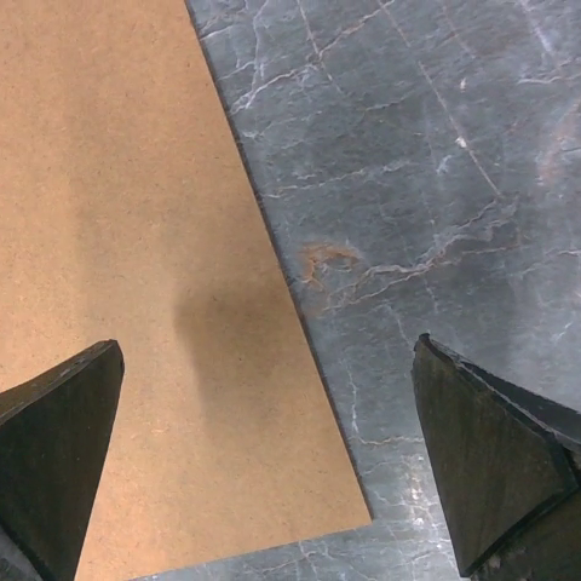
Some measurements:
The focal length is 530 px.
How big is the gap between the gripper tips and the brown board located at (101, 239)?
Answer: Estimated at 0.072m.
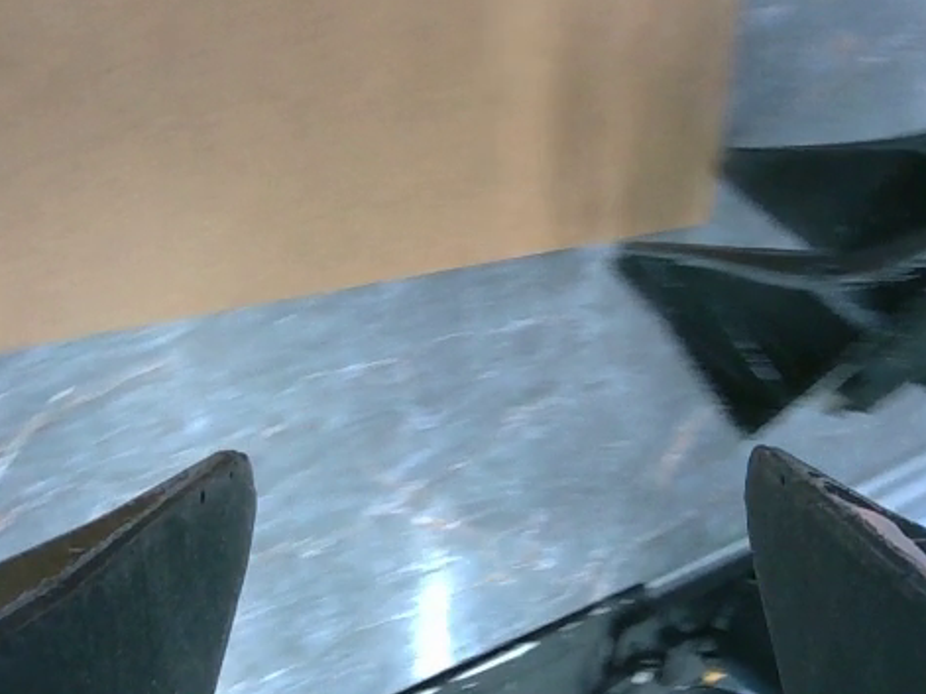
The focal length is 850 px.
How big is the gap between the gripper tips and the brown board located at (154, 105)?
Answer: Estimated at 0.147m.
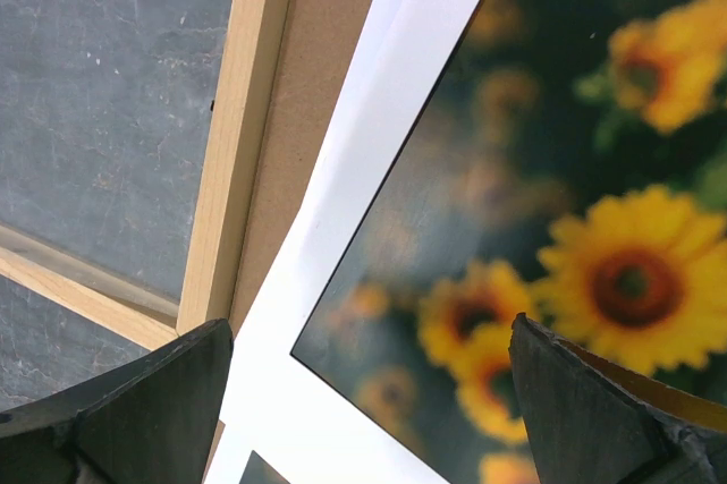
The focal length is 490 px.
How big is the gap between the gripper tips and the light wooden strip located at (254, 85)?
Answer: Estimated at 0.104m.
